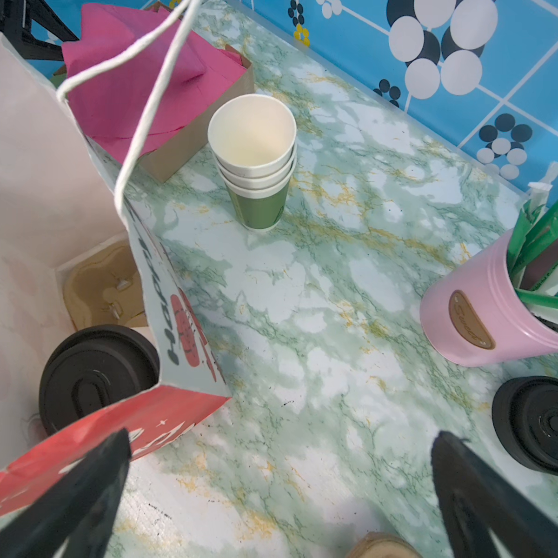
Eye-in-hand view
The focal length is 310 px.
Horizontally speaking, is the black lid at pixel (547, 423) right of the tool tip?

Yes.

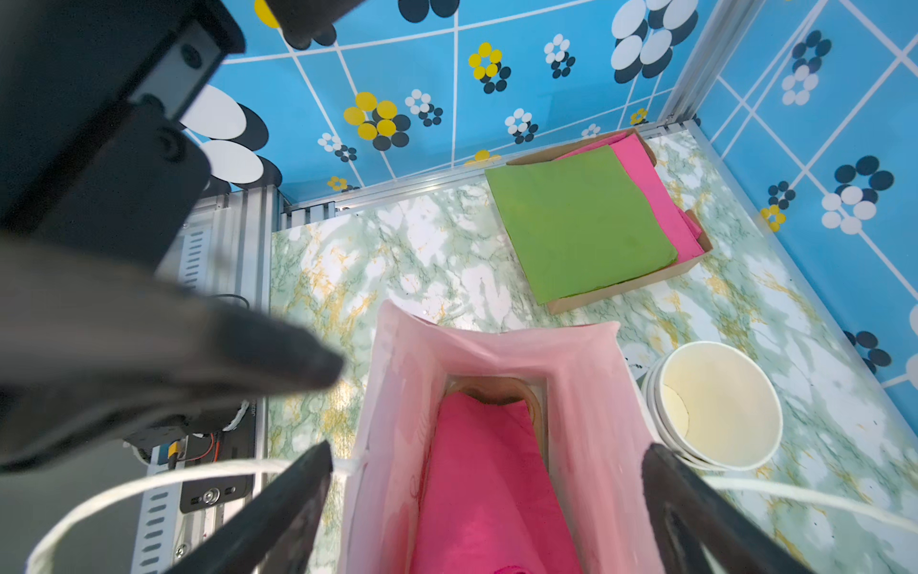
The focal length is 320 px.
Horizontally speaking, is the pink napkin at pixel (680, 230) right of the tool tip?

Yes.

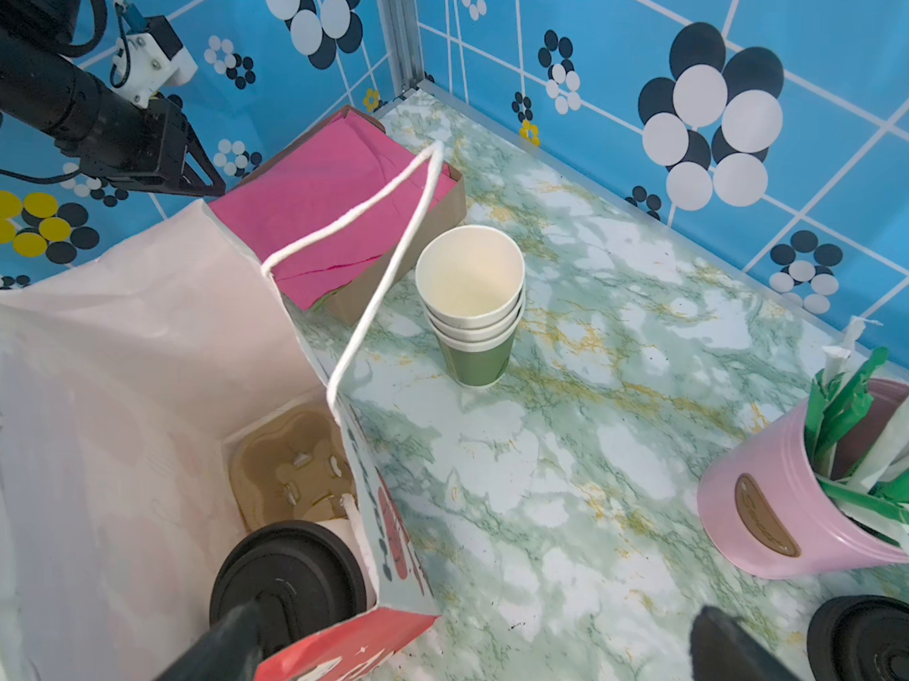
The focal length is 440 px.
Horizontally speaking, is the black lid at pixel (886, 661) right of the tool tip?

Yes.

